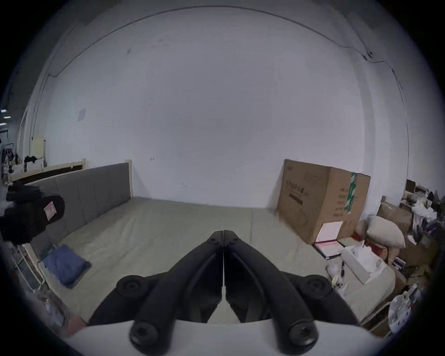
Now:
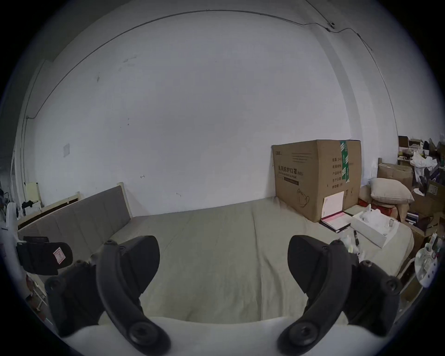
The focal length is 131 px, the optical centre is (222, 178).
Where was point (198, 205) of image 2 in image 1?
[200, 200]
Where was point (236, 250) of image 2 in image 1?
hidden
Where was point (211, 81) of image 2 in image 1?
[241, 82]
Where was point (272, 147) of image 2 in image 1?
[286, 160]
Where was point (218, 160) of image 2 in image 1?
[231, 161]
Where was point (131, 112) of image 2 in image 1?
[155, 93]
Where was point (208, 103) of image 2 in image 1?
[233, 103]
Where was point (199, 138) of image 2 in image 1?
[217, 135]
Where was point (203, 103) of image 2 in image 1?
[229, 101]
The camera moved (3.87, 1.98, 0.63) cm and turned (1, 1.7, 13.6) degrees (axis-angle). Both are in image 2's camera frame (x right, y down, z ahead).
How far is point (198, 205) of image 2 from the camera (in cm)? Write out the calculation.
Same point in image 1: (200, 200)
Lens distortion: small
Corrected for the turn = (200, 200) rotated by (-1, -1.7, -13.6) degrees = (202, 208)
Parallax in x = 202 - 198 = 4 px, too small to triangulate
Depth by eye ~ 117.0 cm
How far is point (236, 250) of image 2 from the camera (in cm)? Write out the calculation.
Same point in image 1: hidden, so can't triangulate
Depth by eye ~ 56.8 cm
